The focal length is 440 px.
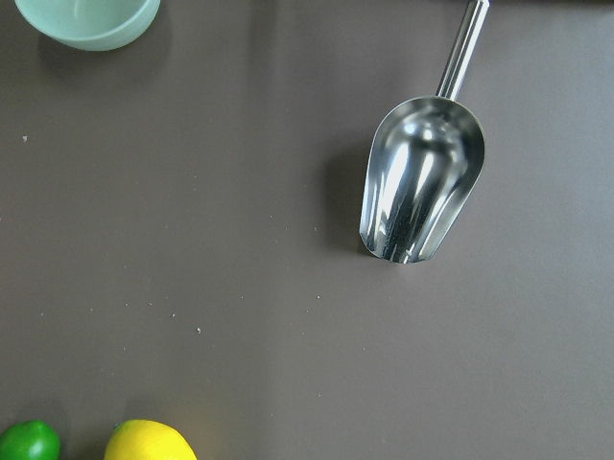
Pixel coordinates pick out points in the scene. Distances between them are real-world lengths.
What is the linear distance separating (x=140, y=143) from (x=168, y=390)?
0.233m

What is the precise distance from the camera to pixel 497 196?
0.412 metres

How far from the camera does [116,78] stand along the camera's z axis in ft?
1.439

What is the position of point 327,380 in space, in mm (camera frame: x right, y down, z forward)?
(17, 136, 396)

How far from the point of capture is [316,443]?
0.389 m

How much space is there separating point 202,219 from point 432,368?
0.249 meters

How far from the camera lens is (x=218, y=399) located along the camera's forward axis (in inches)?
15.60

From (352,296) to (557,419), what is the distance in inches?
8.15

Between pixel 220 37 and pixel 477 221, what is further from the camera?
pixel 220 37

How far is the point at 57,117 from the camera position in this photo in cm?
43.5

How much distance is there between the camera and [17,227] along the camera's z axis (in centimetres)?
42.2

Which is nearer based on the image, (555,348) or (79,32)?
(555,348)

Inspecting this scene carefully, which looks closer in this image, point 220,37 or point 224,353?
point 224,353

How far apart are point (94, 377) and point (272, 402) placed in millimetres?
164

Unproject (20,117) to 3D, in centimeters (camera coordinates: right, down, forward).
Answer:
(-28.4, -11.0, 43.6)

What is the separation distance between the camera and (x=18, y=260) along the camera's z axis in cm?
41.8

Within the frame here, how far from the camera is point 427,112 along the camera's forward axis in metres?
0.385

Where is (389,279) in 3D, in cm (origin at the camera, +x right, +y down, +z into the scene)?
(7.4, 4.7, 40.6)

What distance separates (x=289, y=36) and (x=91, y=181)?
23.9 cm

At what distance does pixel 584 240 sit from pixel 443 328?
0.153m

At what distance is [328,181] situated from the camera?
41.9 cm
